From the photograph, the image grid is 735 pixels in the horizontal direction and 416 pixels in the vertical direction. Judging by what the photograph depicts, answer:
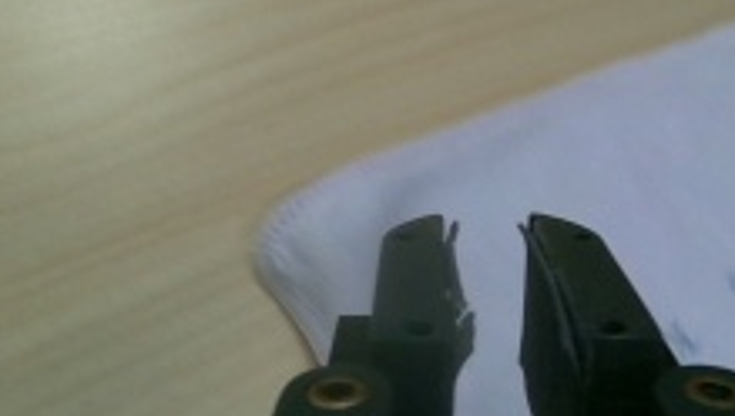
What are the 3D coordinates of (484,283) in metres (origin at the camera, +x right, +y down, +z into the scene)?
(0.030, 0.019, 0.183)

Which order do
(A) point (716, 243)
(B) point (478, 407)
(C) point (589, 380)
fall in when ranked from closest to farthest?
(C) point (589, 380)
(B) point (478, 407)
(A) point (716, 243)

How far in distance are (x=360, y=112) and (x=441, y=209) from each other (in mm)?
39

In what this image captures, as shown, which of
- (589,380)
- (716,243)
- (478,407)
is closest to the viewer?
(589,380)

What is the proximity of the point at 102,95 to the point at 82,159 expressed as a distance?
0.02 m

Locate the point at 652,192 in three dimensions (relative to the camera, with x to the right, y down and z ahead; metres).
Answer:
(0.087, -0.005, 0.216)

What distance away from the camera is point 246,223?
0.18m

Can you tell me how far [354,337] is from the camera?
0.279ft

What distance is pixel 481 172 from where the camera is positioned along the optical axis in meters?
0.21

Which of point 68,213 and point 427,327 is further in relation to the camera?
point 68,213

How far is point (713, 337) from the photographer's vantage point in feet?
0.60

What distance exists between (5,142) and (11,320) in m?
0.05

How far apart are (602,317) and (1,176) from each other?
0.491ft

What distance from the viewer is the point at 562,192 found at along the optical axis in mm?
209

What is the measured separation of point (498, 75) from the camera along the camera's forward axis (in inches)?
9.28

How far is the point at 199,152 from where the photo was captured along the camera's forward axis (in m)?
0.19

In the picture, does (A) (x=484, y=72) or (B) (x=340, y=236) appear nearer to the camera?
(B) (x=340, y=236)

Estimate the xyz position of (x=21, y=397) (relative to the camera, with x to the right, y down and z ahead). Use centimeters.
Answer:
(-6.7, 3.7, 14.5)

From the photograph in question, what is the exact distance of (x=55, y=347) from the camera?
15.3cm

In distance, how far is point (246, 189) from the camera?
18.7 cm

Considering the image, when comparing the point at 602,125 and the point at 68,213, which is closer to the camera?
the point at 68,213

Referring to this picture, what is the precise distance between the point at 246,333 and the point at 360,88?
8.8cm

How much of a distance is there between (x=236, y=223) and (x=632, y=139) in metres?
0.13
